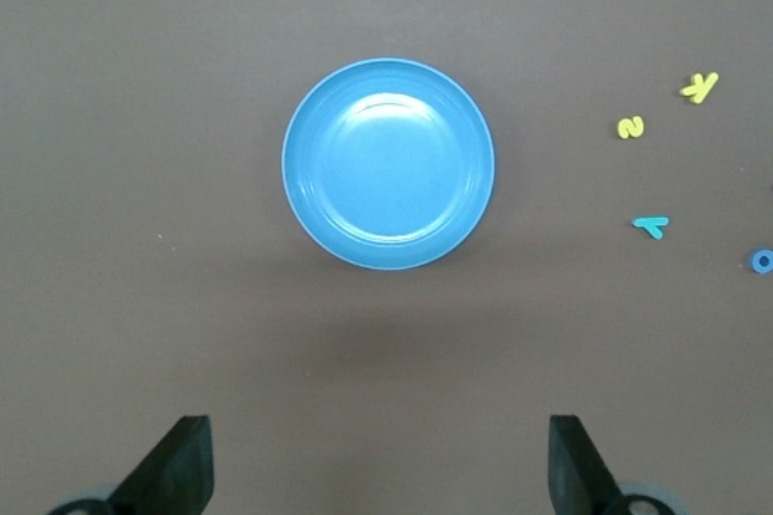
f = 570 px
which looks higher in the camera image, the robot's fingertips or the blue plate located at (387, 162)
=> The blue plate located at (387, 162)
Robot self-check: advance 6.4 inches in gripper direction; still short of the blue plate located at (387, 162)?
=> Yes
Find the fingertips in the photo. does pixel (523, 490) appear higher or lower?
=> Lower
